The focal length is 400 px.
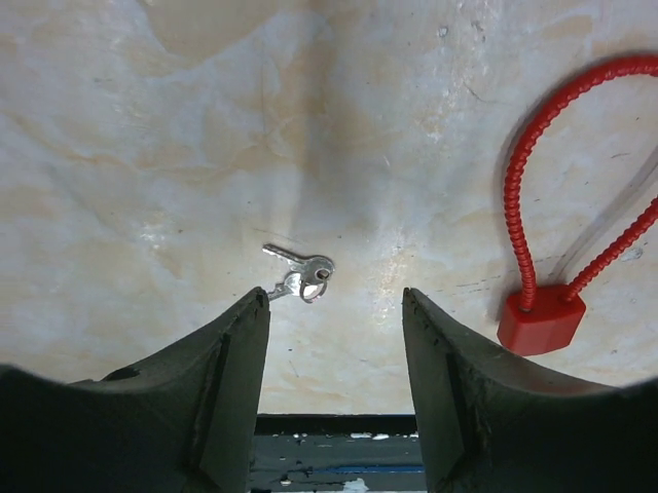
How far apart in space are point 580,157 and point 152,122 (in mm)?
147

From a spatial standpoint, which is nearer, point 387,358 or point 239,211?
point 239,211

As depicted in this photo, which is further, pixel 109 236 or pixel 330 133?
pixel 109 236

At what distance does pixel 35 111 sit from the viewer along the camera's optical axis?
121 mm

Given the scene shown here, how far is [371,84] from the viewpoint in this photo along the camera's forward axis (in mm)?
121

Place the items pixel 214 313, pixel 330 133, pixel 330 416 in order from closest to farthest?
pixel 330 133 → pixel 214 313 → pixel 330 416

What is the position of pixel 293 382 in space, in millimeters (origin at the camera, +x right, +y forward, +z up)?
(-25, 244, -82)

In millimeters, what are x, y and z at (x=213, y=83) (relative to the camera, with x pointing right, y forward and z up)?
(-36, 119, 49)

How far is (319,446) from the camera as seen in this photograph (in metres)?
0.308

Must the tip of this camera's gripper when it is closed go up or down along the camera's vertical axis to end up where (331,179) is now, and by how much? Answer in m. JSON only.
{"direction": "up", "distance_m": 0.043}

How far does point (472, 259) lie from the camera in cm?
17.7

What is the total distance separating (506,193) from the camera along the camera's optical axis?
14.4cm

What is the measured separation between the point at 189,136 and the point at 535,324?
164 mm

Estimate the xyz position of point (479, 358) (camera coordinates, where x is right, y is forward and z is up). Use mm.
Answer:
(30, 83, -23)

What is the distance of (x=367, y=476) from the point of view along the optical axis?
349mm

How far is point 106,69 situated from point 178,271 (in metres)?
0.085

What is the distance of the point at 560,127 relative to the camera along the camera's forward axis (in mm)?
135

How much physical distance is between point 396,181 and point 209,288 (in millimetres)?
96

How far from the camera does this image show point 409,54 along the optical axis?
0.116 m

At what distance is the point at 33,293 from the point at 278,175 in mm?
128

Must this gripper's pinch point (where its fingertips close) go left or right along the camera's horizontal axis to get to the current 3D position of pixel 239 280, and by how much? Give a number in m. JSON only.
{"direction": "left", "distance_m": 0.043}

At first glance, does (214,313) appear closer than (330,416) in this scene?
Yes

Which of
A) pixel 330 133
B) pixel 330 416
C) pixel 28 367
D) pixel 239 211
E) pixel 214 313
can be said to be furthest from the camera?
pixel 330 416

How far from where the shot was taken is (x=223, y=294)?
18.4 centimetres

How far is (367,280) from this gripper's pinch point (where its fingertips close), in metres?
0.037

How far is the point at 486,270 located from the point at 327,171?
91mm

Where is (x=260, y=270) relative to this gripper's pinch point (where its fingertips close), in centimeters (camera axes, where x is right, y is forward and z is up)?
(-3.3, 2.5, 0.9)
